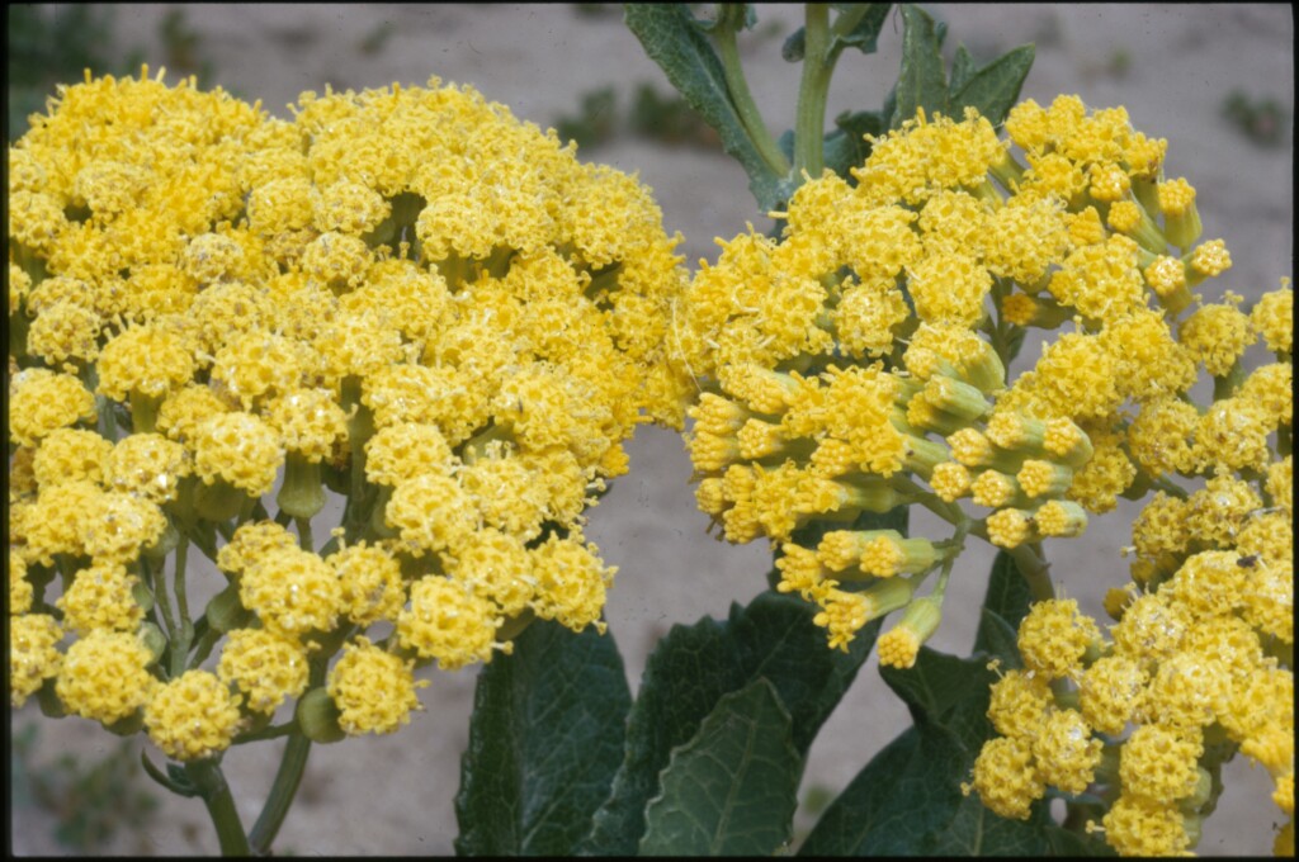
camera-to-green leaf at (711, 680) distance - 247 millimeters
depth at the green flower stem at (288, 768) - 239 millimeters
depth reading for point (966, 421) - 222 millimeters
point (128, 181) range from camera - 236 millimeters
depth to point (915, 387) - 225 millimeters
